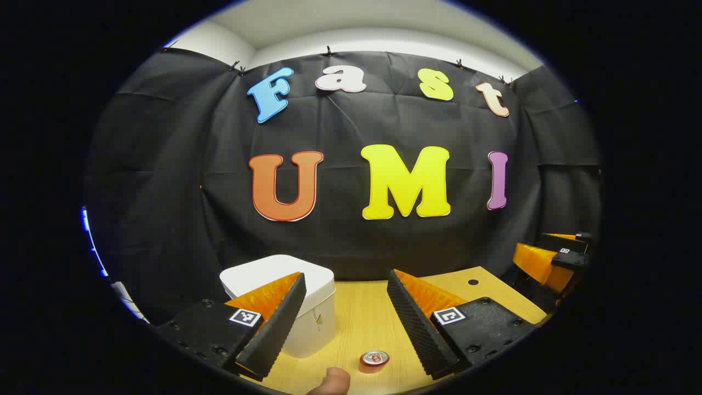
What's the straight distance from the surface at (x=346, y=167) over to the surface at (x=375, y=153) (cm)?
About 11.6 cm.

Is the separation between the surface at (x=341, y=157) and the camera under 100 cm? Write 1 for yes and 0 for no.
1

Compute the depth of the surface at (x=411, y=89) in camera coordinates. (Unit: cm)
About 60.7 cm.

